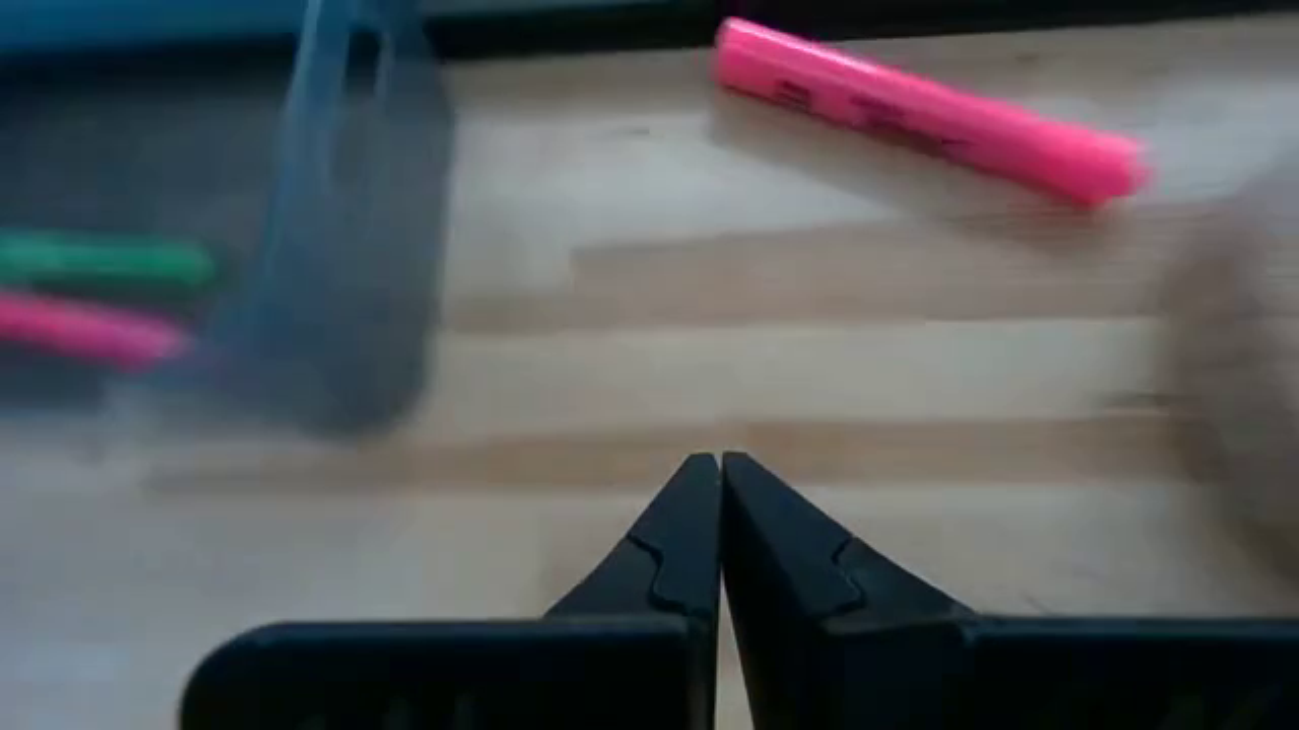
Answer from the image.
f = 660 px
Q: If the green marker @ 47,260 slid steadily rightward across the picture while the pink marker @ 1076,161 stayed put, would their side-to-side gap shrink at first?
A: yes
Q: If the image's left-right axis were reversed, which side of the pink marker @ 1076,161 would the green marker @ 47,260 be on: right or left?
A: right
